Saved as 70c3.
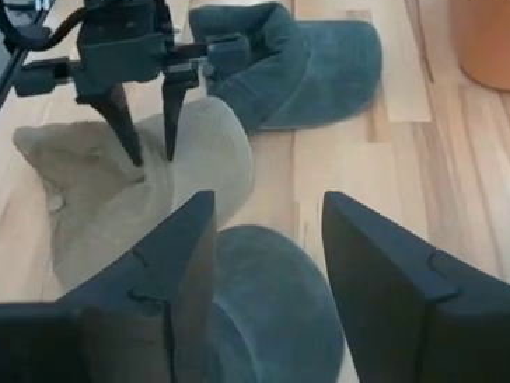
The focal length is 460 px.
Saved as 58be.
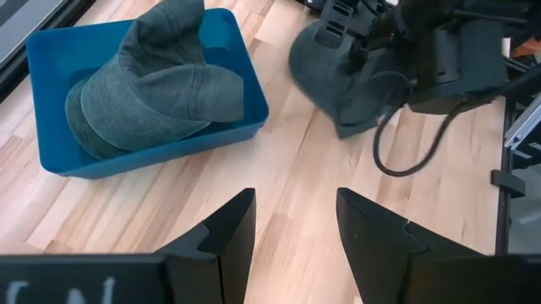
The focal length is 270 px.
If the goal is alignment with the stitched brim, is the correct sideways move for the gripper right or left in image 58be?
Left
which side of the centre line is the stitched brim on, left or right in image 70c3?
Right
